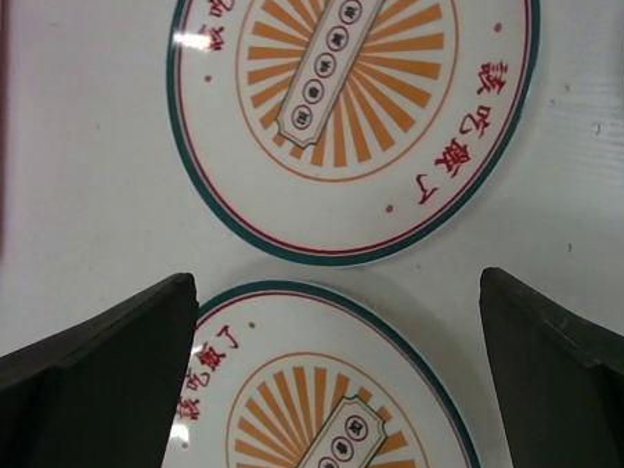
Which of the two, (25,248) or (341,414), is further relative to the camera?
(25,248)

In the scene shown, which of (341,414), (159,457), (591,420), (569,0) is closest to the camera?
(591,420)

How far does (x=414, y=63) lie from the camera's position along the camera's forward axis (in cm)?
21.9

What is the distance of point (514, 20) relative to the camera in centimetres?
19.3

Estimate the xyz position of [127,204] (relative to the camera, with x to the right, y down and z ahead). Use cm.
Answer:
(-10.5, -1.7, 32.1)

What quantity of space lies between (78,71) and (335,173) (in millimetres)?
197

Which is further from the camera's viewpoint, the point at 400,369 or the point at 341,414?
the point at 341,414

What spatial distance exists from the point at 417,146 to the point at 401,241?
4.0cm

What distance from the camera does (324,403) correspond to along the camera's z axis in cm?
24.9

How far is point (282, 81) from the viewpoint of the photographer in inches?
10.06

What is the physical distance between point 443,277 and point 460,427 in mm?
57

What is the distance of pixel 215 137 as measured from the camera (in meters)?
0.276

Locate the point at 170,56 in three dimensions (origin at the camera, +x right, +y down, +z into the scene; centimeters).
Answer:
(-7.2, -9.1, 28.3)

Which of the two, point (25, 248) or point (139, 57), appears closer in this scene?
point (139, 57)

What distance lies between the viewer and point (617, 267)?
18.3 cm

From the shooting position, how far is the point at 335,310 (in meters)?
0.236

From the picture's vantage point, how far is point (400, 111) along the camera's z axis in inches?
8.80

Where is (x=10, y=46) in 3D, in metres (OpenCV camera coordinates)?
(-0.203, -0.127, 0.378)

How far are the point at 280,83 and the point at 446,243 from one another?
10.9cm

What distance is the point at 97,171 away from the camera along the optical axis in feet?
1.099

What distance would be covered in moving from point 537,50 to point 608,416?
151mm

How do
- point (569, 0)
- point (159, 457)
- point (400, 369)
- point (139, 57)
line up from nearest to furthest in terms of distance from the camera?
point (159, 457) → point (569, 0) → point (400, 369) → point (139, 57)

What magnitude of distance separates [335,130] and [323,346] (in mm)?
96
